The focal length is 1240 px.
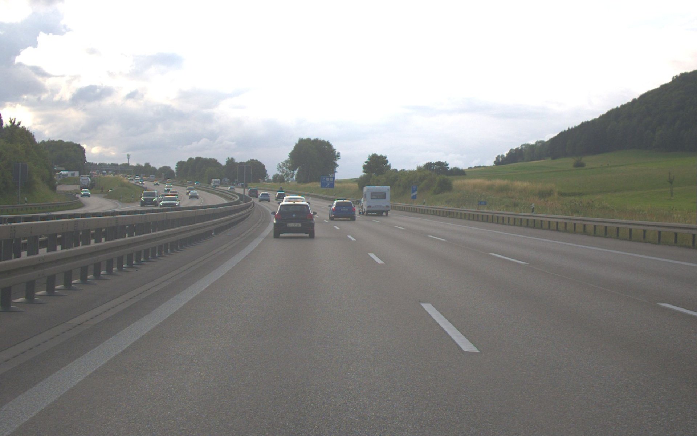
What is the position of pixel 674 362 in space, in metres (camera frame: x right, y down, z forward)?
(3.27, 1.48, 12.41)

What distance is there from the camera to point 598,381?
1103cm

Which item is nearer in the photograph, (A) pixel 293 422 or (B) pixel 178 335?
(A) pixel 293 422

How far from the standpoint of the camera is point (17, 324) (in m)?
15.4

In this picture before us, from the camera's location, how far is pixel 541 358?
12.7 metres

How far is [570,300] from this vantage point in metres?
20.3

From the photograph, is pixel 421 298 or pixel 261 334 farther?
pixel 421 298

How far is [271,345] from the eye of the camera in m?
13.8

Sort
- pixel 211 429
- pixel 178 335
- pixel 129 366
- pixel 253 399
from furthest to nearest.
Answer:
1. pixel 178 335
2. pixel 129 366
3. pixel 253 399
4. pixel 211 429

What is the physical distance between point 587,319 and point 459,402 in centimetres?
752

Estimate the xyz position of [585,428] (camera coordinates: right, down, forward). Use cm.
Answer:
(166, 148, 864)

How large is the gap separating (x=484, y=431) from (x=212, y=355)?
4.86 m

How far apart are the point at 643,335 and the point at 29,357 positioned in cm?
719

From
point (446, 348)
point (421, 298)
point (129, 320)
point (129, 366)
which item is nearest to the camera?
point (129, 366)

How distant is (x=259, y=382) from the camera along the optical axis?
1086 centimetres

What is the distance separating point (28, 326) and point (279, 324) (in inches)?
125

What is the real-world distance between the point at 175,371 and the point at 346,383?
170 cm

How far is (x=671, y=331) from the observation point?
50.9 ft

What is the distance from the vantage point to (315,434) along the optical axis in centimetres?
846

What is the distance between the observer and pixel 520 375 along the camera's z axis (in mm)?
11297

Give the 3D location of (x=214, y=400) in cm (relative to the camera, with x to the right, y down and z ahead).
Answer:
(-105, 147, 987)

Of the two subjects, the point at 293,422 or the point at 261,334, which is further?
the point at 261,334

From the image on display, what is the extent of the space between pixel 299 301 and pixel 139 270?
307 inches
